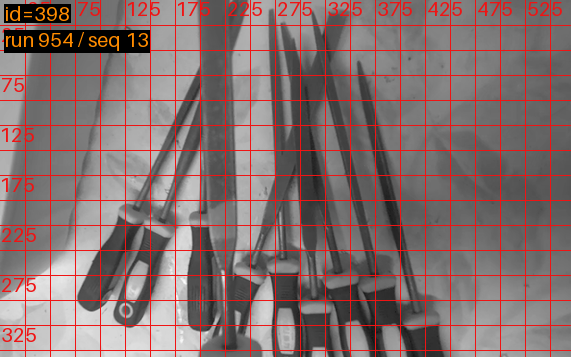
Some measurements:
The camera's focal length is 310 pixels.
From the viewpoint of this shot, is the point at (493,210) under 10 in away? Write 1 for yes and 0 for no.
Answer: 1
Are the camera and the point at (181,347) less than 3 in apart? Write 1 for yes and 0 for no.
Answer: 0
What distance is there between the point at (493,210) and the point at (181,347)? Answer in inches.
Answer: 6.9 in.
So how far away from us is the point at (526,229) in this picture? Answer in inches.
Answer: 6.7 in.
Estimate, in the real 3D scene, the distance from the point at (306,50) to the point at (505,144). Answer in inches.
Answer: 3.9 in.
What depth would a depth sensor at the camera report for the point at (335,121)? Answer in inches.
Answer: 6.4 in.
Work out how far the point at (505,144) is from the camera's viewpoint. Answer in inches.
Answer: 6.6 in.
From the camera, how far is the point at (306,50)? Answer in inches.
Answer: 6.4 in.
